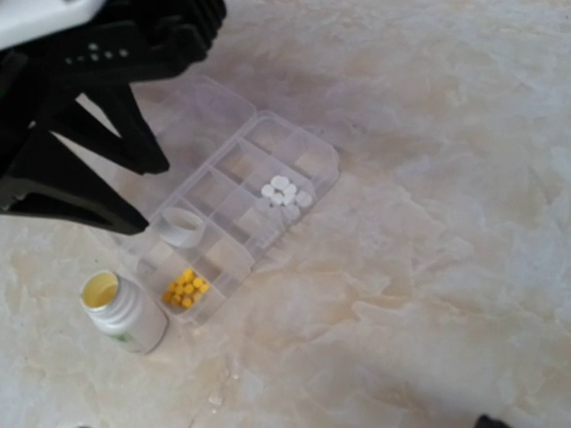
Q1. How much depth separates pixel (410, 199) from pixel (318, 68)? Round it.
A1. My estimate is 7 cm.

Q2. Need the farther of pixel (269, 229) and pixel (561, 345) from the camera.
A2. That would be pixel (269, 229).

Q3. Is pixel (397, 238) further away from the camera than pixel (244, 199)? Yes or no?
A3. no

